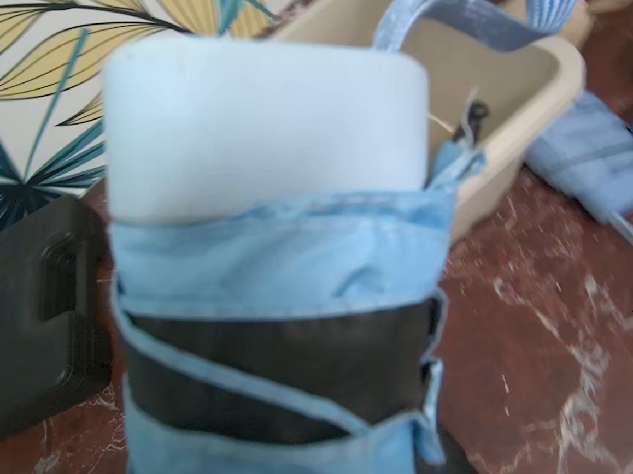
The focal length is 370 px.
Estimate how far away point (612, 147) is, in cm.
29.8
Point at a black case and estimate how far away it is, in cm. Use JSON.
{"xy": [19, 359], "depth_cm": 36.7}
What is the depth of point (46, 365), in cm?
35.3
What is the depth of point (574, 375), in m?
0.268
